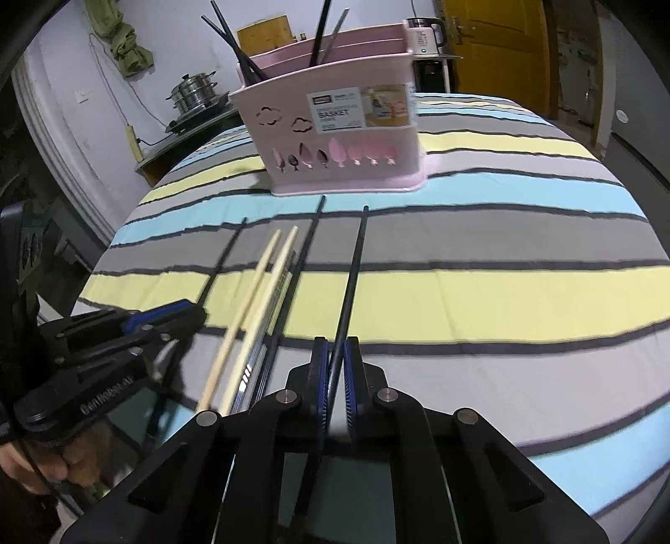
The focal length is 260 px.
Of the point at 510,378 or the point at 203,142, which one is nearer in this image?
the point at 510,378

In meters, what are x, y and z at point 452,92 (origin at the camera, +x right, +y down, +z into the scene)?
(0.692, -1.099, 1.085)

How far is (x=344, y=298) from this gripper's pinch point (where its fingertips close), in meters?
0.032

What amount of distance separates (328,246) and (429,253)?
0.066 metres

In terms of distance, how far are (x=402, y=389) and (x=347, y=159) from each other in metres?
0.168

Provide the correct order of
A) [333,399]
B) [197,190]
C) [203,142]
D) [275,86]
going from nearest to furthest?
[333,399]
[275,86]
[197,190]
[203,142]

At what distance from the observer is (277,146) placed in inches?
7.65

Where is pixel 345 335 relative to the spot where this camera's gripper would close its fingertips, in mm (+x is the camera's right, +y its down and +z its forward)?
(5, -8, 2)

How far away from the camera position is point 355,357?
0.332 ft

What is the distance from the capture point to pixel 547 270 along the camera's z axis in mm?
116

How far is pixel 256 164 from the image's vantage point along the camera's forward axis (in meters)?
0.297

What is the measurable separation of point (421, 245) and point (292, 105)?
138 millimetres

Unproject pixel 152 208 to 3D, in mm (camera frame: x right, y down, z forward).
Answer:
(-293, -117, 330)

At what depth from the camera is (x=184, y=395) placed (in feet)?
0.426

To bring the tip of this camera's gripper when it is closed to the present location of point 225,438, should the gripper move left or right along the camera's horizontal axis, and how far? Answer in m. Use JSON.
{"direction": "left", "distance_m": 0.034}

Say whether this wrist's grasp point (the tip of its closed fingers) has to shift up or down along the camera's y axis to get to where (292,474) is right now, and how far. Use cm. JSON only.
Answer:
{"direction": "down", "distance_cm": 5.3}

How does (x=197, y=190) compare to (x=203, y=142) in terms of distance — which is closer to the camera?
(x=197, y=190)

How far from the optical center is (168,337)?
0.130 metres

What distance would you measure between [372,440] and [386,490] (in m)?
0.048

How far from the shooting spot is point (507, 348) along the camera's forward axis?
102 mm

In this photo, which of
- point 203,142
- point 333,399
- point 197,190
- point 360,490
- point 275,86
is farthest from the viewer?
point 203,142

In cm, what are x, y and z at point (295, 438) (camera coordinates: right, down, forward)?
(-1.1, 4.6, 6.5)

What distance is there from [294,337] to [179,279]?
13.3 cm

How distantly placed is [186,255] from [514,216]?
27.6 centimetres

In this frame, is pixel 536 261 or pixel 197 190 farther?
pixel 197 190

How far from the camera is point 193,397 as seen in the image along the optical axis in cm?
12.8

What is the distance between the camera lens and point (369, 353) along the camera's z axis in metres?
0.122
